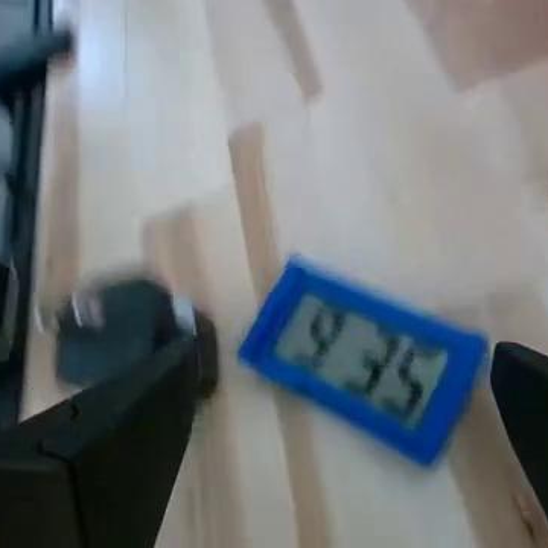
How far away does the blue clock sit from the point where this was shot? Roughly is fine. Answer in a sentence.
Answer: The depth of the blue clock is 5 inches.
